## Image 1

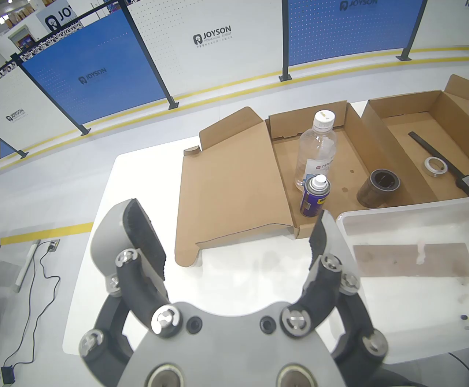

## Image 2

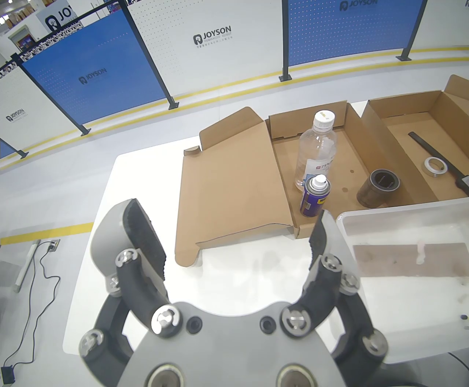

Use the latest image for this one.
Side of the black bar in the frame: left.
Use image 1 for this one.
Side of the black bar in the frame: right.
